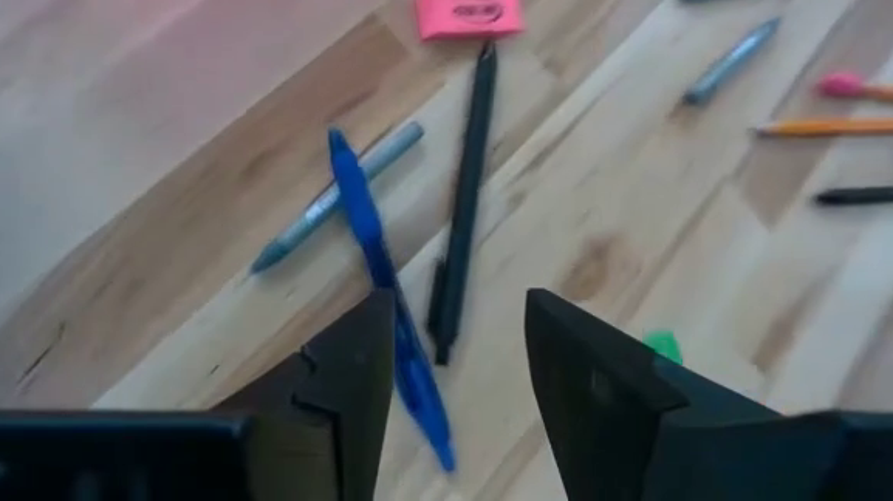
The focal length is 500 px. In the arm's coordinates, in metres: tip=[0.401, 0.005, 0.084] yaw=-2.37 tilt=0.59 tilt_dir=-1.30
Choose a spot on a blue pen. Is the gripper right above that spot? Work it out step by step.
Blue pen: pixel (413, 371)
Where the gripper would land: (376, 311)
Error right in the image ≈ 0.016 m
Error up in the image ≈ -0.024 m
Image right, in the arm's axes = (cos(yaw), sin(yaw)) = (cos(-2.37), sin(-2.37)) = (-0.717, -0.697)
Image up, in the arm's axes = (-sin(yaw), cos(yaw)) = (0.697, -0.717)
Move = error right · image right + error up · image up = 0.016 · (-0.717, -0.697) + (-0.024) · (0.697, -0.717) = (-0.028, 0.006) m
Target = tip + move = (0.401, 0.005) + (-0.028, 0.006) = (0.373, 0.011) m
Distance to move = √((-0.028)² + 0.006²) = 0.029 m
Lined up (within 0.02 m)? 0.029 ≥ 0.02, so no
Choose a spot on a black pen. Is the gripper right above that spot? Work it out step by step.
Black pen: pixel (452, 268)
Where the gripper would land: (376, 311)
Error right in the image ≈ 0.032 m
Error up in the image ≈ 0.018 m
Image right, in the arm's axes = (cos(yaw), sin(yaw)) = (cos(-2.37), sin(-2.37)) = (-0.717, -0.697)
Image up, in the arm's axes = (-sin(yaw), cos(yaw)) = (0.697, -0.717)
Move = error right · image right + error up · image up = 0.032 · (-0.717, -0.697) + 0.018 · (0.697, -0.717) = (-0.010, -0.035) m
Target = tip + move = (0.401, 0.005) + (-0.010, -0.035) = (0.391, -0.030) m
Distance to move = √((-0.010)² + (-0.035)²) = 0.036 m
Lined up (within 0.02 m)? 0.036 ≥ 0.02, so no
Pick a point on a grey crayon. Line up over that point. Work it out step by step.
Grey crayon: pixel (393, 146)
Where the gripper would land: (376, 311)
Error right in the image ≈ 0.007 m
Error up in the image ≈ 0.069 m
Image right, in the arm's axes = (cos(yaw), sin(yaw)) = (cos(-2.37), sin(-2.37)) = (-0.717, -0.697)
Image up, in the arm's axes = (-sin(yaw), cos(yaw)) = (0.697, -0.717)
Move = error right · image right + error up · image up = 0.007 · (-0.717, -0.697) + 0.069 · (0.697, -0.717) = (0.043, -0.054) m
Target = tip + move = (0.401, 0.005) + (0.043, -0.054) = (0.444, -0.049) m
Distance to move = √(0.043² + (-0.054)²) = 0.069 m
Already lined up (within 0.02 m)? 0.069 ≥ 0.02, so no
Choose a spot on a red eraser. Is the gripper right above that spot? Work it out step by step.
Red eraser: pixel (461, 13)
Where the gripper would land: (376, 311)
Error right in the image ≈ 0.037 m
Error up in the image ≈ 0.133 m
Image right, in the arm's axes = (cos(yaw), sin(yaw)) = (cos(-2.37), sin(-2.37)) = (-0.717, -0.697)
Image up, in the arm's axes = (-sin(yaw), cos(yaw)) = (0.697, -0.717)
Move = error right · image right + error up · image up = 0.037 · (-0.717, -0.697) + 0.133 · (0.697, -0.717) = (0.066, -0.121) m
Target = tip + move = (0.401, 0.005) + (0.066, -0.121) = (0.467, -0.116) m
Distance to move = √(0.066² + (-0.121)²) = 0.138 m
Lined up (within 0.02 m)? 0.138 ≥ 0.02, so no
